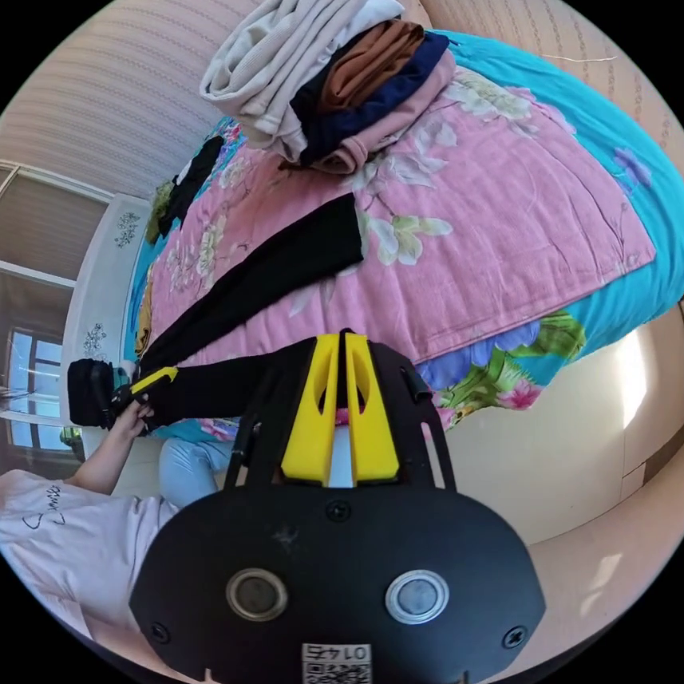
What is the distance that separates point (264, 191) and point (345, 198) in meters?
0.278

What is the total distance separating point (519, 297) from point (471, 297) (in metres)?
0.051

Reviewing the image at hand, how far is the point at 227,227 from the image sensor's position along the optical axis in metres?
0.509

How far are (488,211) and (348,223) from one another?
18.4 centimetres

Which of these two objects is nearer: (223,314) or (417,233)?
(417,233)

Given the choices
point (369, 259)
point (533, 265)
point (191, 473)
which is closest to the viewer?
point (533, 265)

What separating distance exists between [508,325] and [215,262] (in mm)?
617

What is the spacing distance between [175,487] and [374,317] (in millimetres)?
776

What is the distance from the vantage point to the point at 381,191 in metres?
0.277

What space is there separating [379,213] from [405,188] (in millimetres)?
52

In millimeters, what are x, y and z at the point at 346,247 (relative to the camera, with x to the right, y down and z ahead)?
(7, -126, 284)

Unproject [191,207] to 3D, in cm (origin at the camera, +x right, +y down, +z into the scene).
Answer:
(-64.5, -57.5, 73.2)

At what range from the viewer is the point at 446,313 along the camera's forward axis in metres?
0.222

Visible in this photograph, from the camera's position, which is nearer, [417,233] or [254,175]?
[417,233]

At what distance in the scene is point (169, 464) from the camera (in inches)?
22.44

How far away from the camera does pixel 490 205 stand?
0.201m

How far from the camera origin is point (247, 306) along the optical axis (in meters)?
0.372

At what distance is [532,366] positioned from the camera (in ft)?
0.662

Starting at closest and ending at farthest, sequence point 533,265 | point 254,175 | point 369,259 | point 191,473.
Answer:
point 533,265
point 369,259
point 254,175
point 191,473

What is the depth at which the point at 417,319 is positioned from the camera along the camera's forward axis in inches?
9.38

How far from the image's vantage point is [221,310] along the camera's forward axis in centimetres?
42.3

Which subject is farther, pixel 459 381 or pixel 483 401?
pixel 483 401

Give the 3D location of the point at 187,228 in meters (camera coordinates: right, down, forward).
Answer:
(-0.604, -0.440, 0.691)
